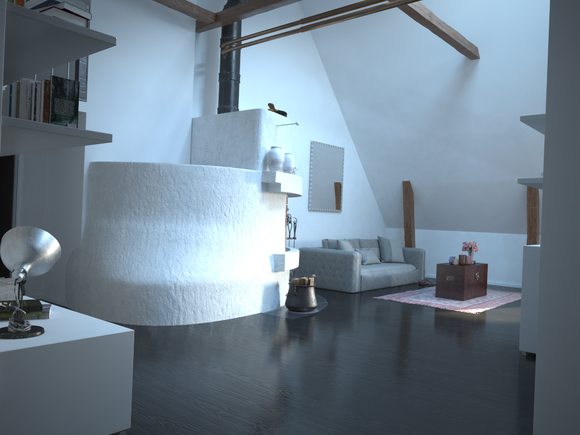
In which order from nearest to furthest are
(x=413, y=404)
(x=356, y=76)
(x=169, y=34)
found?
1. (x=413, y=404)
2. (x=169, y=34)
3. (x=356, y=76)

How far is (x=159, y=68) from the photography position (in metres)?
6.05

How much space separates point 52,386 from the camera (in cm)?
212

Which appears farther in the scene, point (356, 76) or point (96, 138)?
point (356, 76)

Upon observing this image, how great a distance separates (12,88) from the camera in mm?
2335

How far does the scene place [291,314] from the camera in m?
5.65

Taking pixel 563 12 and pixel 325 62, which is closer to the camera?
pixel 563 12

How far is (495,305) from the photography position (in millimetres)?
6790

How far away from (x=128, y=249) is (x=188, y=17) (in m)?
3.16

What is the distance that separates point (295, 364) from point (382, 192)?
679 cm

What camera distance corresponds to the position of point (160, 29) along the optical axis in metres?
6.04

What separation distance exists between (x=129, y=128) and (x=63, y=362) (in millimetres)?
4065

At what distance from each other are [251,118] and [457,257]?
566cm

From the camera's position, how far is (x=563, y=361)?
2125 millimetres

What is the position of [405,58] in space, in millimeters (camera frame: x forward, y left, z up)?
(7894, -1820, 2497)

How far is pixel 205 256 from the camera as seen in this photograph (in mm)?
5124

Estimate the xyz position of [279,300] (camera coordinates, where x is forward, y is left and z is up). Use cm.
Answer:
(605, 13, -100)

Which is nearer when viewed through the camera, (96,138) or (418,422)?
(96,138)

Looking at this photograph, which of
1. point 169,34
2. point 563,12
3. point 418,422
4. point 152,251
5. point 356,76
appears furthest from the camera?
point 356,76

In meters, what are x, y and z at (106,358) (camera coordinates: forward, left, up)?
(2.30, 0.84, -0.65)

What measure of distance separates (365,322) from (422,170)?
4.61m

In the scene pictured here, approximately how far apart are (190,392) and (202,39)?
5.12 meters

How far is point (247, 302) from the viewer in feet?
17.9
